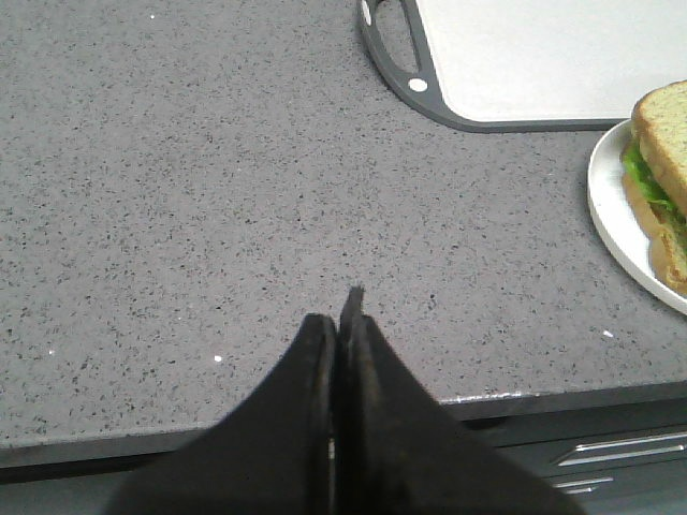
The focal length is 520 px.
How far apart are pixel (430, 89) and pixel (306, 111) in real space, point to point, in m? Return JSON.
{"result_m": 0.101}
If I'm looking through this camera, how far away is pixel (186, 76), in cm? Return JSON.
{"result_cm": 42.3}
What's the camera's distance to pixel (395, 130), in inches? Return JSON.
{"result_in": 15.8}
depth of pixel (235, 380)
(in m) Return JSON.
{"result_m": 0.284}
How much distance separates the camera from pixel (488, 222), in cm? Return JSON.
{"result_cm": 35.5}
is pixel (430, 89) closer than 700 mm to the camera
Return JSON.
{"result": true}
